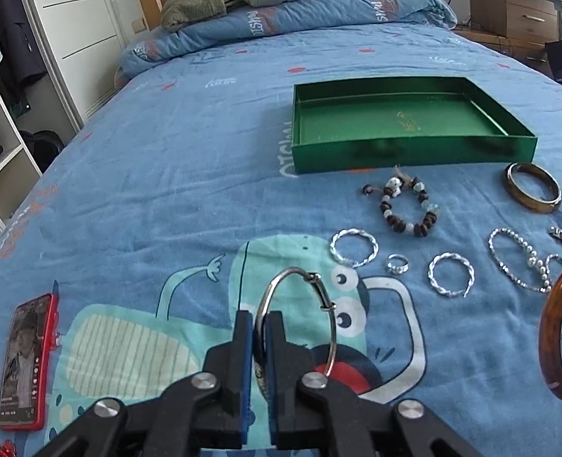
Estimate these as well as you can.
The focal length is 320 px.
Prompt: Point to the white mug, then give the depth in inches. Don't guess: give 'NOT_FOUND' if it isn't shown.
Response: NOT_FOUND

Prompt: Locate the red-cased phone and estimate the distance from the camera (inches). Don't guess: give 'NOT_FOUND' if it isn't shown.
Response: (x=26, y=362), 9 inches

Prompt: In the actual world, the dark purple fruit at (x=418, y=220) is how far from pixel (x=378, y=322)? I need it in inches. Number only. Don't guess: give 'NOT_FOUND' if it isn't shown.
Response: NOT_FOUND

